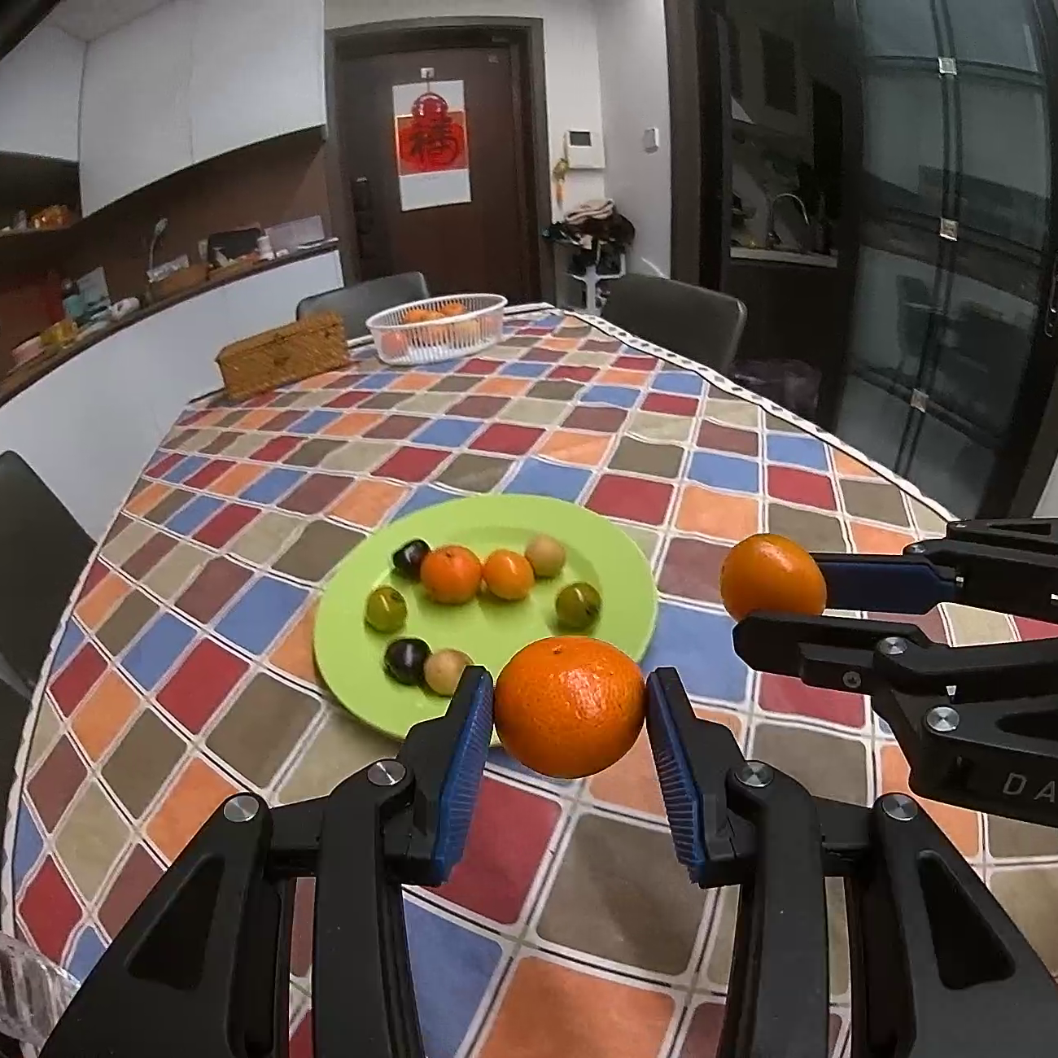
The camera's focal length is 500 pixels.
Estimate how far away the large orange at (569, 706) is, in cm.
12.3
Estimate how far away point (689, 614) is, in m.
0.315
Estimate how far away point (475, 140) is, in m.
1.720
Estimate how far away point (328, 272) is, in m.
1.493
